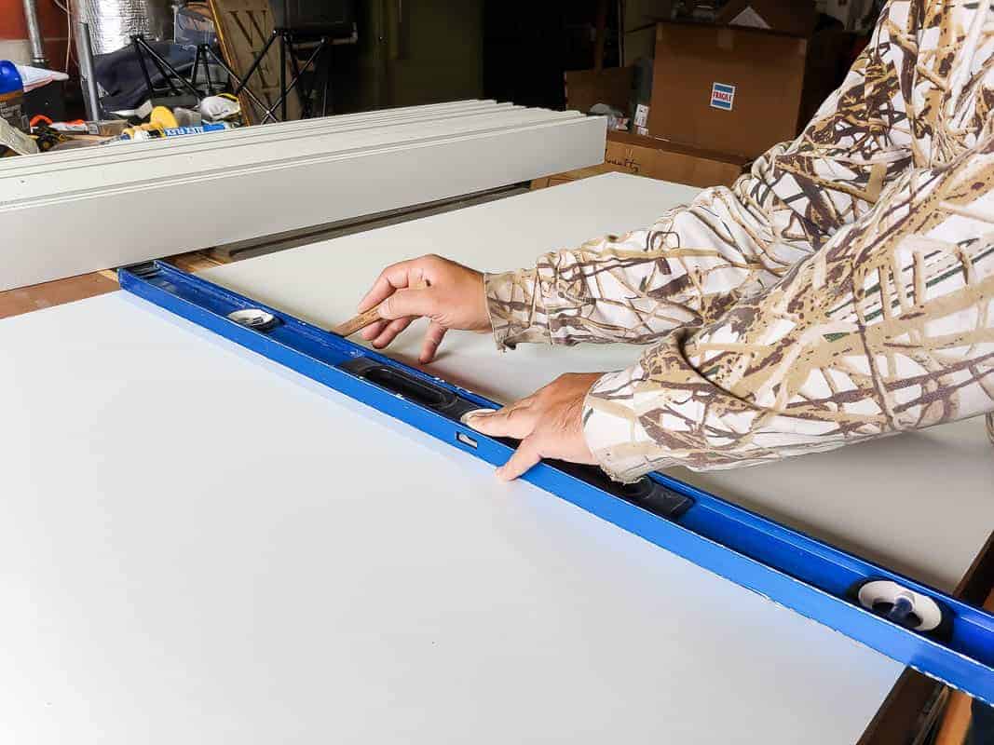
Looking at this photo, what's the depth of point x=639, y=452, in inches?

Close to 35.7in.

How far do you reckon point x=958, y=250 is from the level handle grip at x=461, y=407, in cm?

~42.2cm

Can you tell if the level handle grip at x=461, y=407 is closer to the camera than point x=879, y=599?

No

